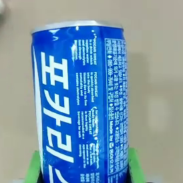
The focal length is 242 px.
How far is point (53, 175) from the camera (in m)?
0.109
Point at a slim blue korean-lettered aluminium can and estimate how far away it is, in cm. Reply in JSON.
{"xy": [79, 123], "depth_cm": 10.1}
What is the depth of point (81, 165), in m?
0.104
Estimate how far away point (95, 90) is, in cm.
9.9
